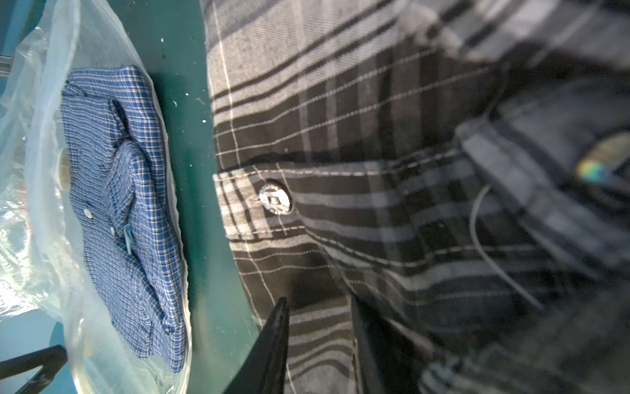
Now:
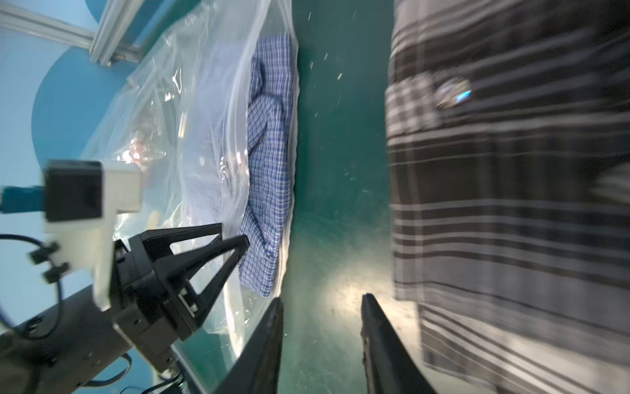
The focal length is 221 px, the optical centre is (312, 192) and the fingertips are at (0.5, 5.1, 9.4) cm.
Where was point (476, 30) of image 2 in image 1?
[284, 116]
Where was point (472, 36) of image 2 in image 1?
[282, 122]
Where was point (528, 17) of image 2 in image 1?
[331, 111]
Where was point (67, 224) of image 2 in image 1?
out of view
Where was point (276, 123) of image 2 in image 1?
[143, 182]
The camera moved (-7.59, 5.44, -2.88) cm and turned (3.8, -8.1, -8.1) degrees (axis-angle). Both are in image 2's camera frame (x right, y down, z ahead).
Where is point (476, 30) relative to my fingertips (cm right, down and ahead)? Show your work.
Same point in image 1: (284, 116)
Lens distortion: small
With the camera's turn undone = (284, 116) rotated by (-3.8, 8.1, 8.1) degrees = (325, 131)
Disparity in x = 325 - 476 = -151 px
Pixels from centre = 325 - 312 = 13 px
Depth = (focal length * move right - pixels from centre * move ahead) / disparity = (221 * (-7.59) - 13 * (-2.88)) / (-151) = (-1677.39 - (-37.44)) / (-151) = -1639.95 / (-151) = 10.9 cm
Right of the camera ~ 8.2 cm
Down from the camera ~ -7.5 cm
From the fingertips = (right, down, depth) - fingertips = (8.2, -7.5, 10.9) - (0.5, 5.1, 9.4) = (7.7, -12.6, 1.5) cm
Would the fingertips close on that exact spot? no
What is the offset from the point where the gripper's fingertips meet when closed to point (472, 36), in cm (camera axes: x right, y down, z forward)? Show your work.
Same point in image 1: (282, 122)
Lens distortion: small
With the camera's turn undone = (282, 122) rotated by (-3.8, 8.1, 8.1) degrees = (322, 137)
Disparity in x = 322 - 472 = -150 px
Pixels from centre = 322 - 312 = 10 px
Depth = (focal length * move right - pixels from centre * move ahead) / disparity = (221 * (-7.59) - 10 * (-2.88)) / (-150) = (-1677.39 - (-28.8)) / (-150) = -1648.59 / (-150) = 11.0 cm
Right of the camera ~ 8.0 cm
Down from the camera ~ -7.3 cm
From the fingertips = (right, down, depth) - fingertips = (8.0, -7.3, 11.0) - (0.5, 5.1, 9.4) = (7.5, -12.4, 1.6) cm
Would the fingertips close on that exact spot? no
